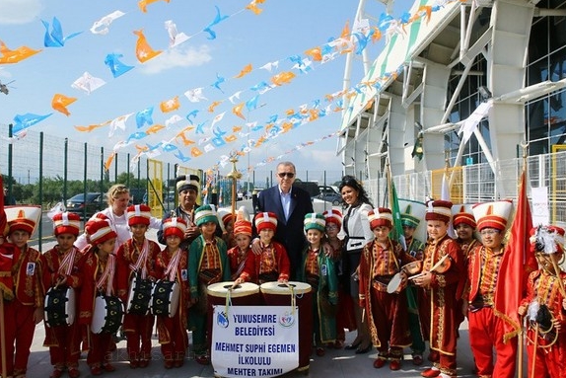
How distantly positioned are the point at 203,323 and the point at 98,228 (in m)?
1.34

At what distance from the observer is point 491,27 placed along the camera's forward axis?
435 inches

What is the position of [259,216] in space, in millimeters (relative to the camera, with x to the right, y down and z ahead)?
(-230, 274, 4638)

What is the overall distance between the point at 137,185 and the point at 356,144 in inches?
884

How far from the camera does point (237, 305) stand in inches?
159

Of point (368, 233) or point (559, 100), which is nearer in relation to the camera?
point (368, 233)

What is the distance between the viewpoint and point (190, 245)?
4.54m

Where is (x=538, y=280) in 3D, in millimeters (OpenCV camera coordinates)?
(1817, 651, 3316)

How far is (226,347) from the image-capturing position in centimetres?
400

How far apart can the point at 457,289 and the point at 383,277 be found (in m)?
0.66

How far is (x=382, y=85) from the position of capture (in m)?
19.8

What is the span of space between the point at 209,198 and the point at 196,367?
40.2 feet

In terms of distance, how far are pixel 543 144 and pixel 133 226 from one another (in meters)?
11.6

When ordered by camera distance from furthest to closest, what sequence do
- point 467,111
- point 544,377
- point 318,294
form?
point 467,111 > point 318,294 > point 544,377

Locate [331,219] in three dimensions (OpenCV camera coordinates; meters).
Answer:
(0.52, 0.32, 4.96)

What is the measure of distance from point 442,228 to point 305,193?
1577 mm

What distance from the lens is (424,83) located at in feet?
56.7

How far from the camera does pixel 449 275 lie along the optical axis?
12.9 ft

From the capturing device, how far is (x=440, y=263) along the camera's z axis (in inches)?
155

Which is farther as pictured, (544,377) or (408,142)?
(408,142)

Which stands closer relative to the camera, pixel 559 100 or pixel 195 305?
pixel 195 305

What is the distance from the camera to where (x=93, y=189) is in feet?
40.1

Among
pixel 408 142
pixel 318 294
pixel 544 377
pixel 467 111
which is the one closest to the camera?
pixel 544 377
